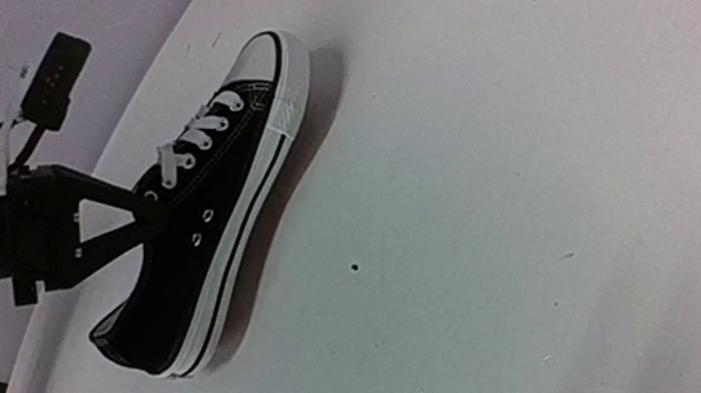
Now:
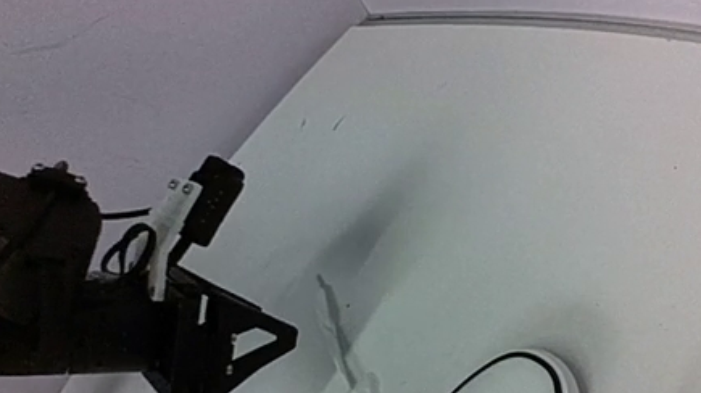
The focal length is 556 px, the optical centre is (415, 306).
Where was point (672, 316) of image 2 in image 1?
[532, 161]
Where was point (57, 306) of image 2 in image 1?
moved
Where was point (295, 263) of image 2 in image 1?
hidden
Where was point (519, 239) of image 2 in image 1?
[371, 110]
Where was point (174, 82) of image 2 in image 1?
hidden
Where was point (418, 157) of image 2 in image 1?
hidden
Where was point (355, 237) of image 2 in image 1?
hidden
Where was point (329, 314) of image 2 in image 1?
hidden
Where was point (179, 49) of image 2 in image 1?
[59, 6]
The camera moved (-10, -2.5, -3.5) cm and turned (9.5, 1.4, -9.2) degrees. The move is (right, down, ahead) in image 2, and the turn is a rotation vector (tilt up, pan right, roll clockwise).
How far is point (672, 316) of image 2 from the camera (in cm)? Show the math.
In image 1: (532, 161)
Lens distortion: too large to triangulate
Depth by eye ≈ 32.5 cm
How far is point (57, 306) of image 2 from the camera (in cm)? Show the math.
In image 1: it moved, so can't triangulate
Depth by eye ≈ 24.0 cm
